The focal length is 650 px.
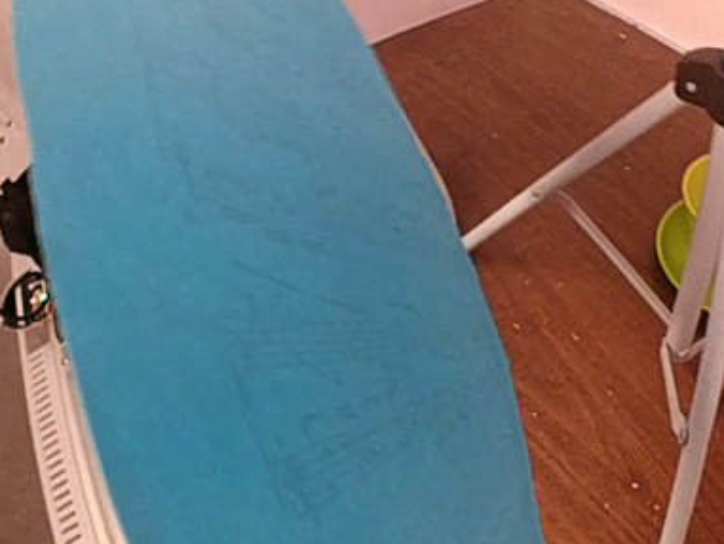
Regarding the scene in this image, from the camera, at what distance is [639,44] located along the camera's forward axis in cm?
73.5

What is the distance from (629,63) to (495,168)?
0.256m

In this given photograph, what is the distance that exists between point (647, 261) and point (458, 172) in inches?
8.29

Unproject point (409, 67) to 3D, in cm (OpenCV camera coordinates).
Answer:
(5.6, -25.8, 78.7)

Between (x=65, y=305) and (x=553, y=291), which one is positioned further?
(x=553, y=291)

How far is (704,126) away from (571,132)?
5.87 inches

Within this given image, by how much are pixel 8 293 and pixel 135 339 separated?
0.727m

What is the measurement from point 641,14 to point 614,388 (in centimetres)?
58.4

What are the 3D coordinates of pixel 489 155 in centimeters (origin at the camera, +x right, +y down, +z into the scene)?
(12.8, -12.0, 64.3)

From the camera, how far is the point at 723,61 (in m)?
0.249

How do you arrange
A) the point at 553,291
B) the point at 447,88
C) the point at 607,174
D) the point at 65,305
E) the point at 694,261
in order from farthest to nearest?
the point at 447,88 → the point at 607,174 → the point at 553,291 → the point at 694,261 → the point at 65,305

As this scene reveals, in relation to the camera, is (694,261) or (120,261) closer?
(120,261)

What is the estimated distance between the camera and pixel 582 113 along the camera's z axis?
66.1cm

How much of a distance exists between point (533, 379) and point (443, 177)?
24.7 cm

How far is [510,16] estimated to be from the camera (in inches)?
32.83

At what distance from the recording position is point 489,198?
60.3 centimetres

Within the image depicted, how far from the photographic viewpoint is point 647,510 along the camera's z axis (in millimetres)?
381

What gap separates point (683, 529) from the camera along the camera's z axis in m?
0.289

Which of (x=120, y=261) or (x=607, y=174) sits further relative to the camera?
(x=607, y=174)

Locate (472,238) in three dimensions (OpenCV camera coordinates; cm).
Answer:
(8.6, -2.6, 50.3)

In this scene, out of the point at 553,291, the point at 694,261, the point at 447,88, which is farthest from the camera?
the point at 447,88

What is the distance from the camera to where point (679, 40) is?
28.72 inches

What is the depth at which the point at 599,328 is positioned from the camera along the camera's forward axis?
19.01 inches
